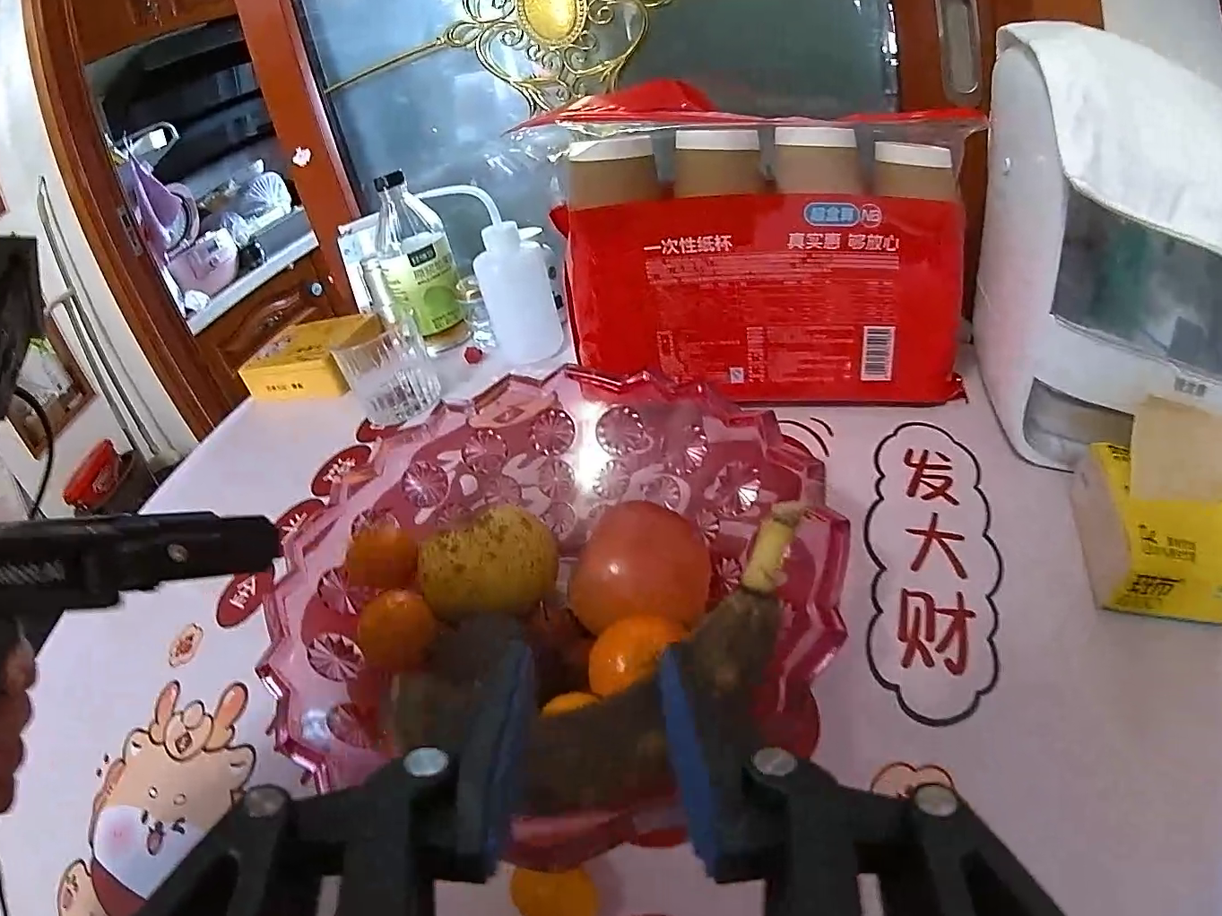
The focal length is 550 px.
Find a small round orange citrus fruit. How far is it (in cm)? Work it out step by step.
Position in the image: (627, 652)
Opposite edges: (594, 693), (658, 616)
Apparent size = sqrt((658 - 594)**2 + (693 - 616)**2) = 100 px
Real size ~ 3.8 cm
Depth = focal length * real size / apparent size = 550 * 3.8 / 100 = 20.9 cm
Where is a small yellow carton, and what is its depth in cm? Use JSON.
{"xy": [292, 365], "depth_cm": 51.6}
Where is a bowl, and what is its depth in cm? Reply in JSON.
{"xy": [567, 445], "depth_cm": 33.1}
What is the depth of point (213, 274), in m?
1.073
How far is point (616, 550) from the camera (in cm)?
23.6
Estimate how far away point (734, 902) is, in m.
0.174
